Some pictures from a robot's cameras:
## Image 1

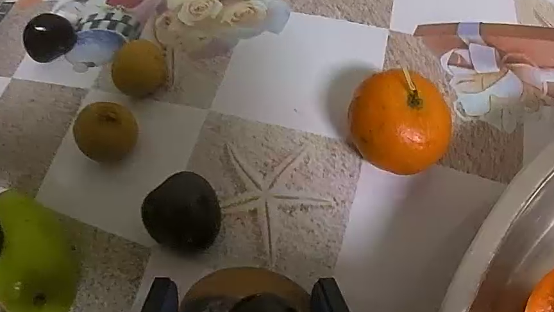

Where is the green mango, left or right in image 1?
Left.
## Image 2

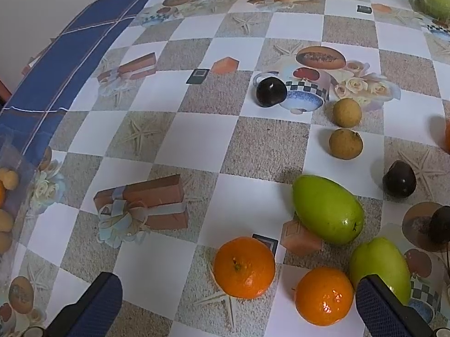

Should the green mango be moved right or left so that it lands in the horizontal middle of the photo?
Left.
